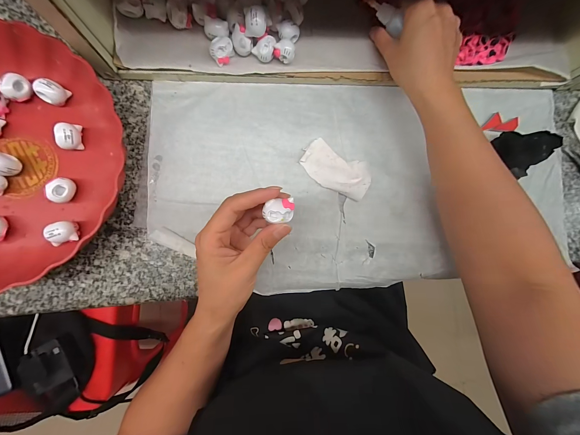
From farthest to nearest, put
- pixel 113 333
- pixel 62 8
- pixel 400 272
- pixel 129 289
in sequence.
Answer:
pixel 113 333, pixel 400 272, pixel 129 289, pixel 62 8

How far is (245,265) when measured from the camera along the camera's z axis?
19.7 centimetres

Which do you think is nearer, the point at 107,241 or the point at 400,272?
the point at 107,241

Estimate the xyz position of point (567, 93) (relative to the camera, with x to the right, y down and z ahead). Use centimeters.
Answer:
(37.8, -16.9, 33.7)

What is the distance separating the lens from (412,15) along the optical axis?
232 millimetres

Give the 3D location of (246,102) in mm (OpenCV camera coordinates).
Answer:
(-50, -133, 286)

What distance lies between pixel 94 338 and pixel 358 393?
55.0 cm

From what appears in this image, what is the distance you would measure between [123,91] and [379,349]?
0.370 m

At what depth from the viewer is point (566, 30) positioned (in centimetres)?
30.4

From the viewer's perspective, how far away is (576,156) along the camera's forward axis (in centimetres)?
32.7

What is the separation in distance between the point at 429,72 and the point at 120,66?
0.309m

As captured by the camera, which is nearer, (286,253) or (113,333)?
(286,253)

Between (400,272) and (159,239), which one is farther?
(400,272)

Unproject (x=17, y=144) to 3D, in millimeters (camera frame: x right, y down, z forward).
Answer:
(-286, -77, 259)

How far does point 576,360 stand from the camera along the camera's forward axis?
172mm

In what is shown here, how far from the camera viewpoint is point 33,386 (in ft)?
1.435

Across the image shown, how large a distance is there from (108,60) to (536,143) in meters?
0.486

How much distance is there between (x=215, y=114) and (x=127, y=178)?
11.8cm

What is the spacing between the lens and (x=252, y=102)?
28.7cm

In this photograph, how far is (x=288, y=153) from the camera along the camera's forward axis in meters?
0.287

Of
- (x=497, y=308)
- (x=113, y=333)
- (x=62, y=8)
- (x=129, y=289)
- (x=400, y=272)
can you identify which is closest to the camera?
(x=62, y=8)

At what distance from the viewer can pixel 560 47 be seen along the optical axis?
1.004ft

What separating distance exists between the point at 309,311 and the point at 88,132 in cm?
32.2
